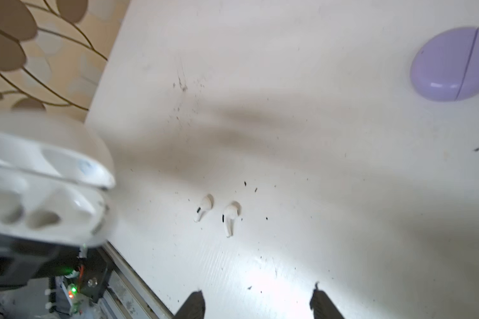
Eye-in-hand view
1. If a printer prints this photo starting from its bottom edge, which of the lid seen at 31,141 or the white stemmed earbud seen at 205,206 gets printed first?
The white stemmed earbud
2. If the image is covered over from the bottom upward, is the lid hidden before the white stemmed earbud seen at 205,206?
No
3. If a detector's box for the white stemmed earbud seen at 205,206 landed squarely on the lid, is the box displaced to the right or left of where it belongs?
Left
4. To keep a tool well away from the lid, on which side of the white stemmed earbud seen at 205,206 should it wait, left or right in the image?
Right
